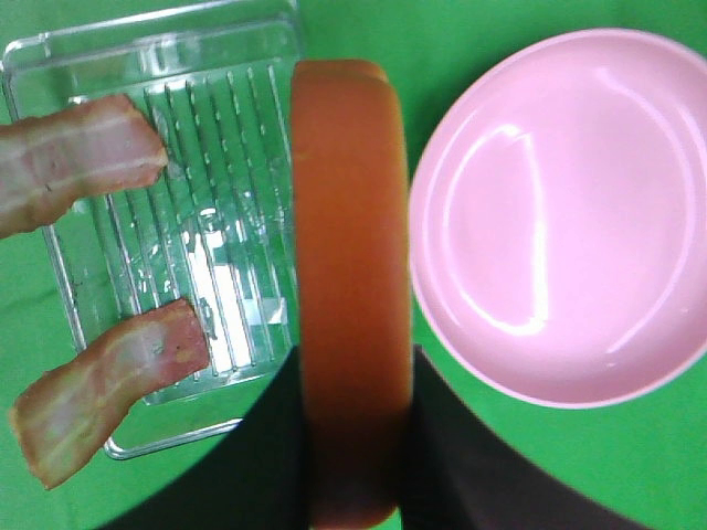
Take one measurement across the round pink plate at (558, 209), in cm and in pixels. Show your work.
Actual size ≈ 20.4 cm
Edge pixels: (558, 36), (558, 406)
Size in pixels = 406 − 36 = 370 px
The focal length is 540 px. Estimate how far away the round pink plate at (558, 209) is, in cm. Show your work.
Distance = focal length × actual size / size in pixels = 540 × 20.4 / 370 = 29.8 cm
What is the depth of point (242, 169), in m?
0.303
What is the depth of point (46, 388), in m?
0.226
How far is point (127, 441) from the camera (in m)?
0.311
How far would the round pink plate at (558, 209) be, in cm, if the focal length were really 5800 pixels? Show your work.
Distance = focal length × actual size / size in pixels = 5800 × 20.4 / 370 = 319.8 cm
